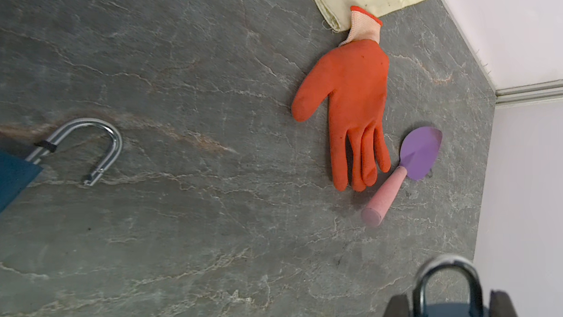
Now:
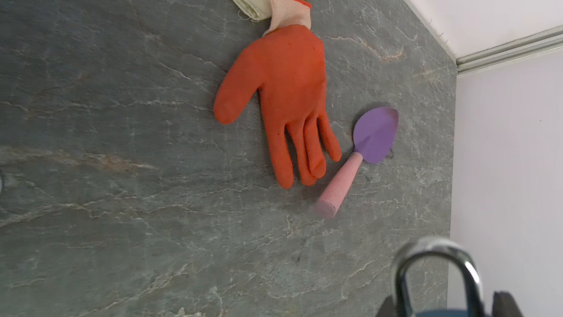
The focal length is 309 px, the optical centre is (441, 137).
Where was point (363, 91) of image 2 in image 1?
[414, 109]
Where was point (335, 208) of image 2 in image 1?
[380, 217]
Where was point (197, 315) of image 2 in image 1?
[248, 300]
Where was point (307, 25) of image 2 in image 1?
[377, 41]
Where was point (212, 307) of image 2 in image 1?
[261, 295]
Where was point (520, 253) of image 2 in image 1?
[543, 296]
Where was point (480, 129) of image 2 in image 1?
[513, 162]
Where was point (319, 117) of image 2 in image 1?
[377, 128]
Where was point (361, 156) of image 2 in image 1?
[405, 170]
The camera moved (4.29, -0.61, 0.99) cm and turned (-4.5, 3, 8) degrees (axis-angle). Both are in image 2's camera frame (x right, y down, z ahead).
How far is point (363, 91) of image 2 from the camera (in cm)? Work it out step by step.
Match in image 1: (414, 109)
Lens distortion: small
Corrected for the turn = (414, 109) rotated by (4.5, -3, -8) degrees = (392, 89)
Parallax in x = 392 - 363 = 29 px
Pixels from centre = 392 - 441 = -49 px
Depth = (focal length · move right - pixels from centre · move ahead) / parallax = (309 · 4.29 - (-49) · 0.99) / 29 = (1325.61 - (-48.51)) / 29 = 1374.12 / 29 = 47.4 cm
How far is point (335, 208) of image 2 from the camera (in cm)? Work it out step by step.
Match in image 1: (380, 217)
Lens distortion: small, but non-square pixels can throw off triangulation
Depth ≈ 35.0 cm
